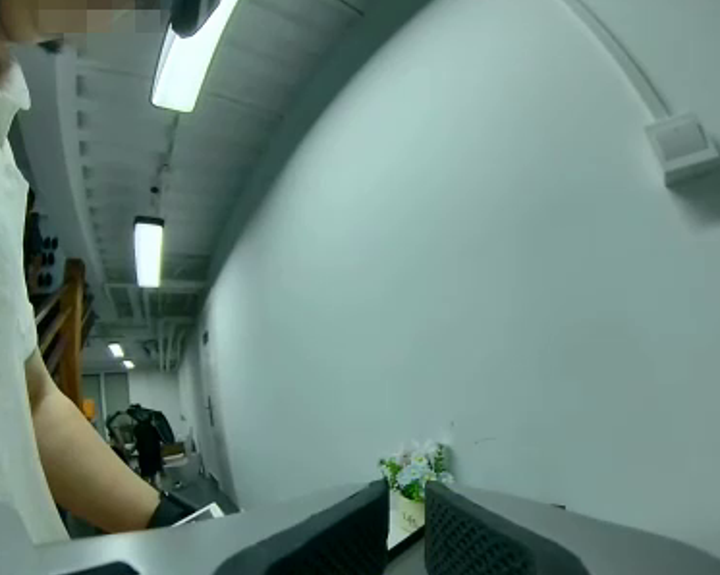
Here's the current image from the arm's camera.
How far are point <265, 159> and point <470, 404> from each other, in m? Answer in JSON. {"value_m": 1.874}
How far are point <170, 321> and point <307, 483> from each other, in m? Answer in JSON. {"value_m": 4.195}
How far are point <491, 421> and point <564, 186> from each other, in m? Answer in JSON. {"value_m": 0.452}
